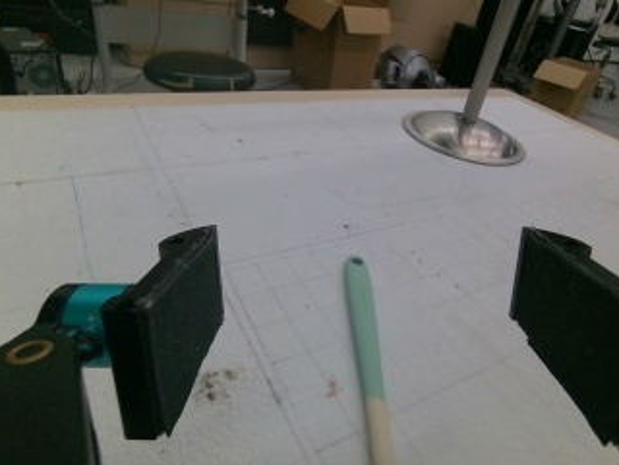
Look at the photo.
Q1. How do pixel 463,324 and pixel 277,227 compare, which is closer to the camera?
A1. pixel 463,324

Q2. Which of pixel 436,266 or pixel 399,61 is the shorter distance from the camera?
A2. pixel 436,266

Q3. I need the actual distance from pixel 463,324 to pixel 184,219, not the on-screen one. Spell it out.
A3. nineteen centimetres

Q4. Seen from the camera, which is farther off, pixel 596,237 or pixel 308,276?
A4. pixel 596,237

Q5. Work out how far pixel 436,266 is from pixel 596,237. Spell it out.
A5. eighteen centimetres

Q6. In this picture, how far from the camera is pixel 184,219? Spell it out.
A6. twenty-nine centimetres

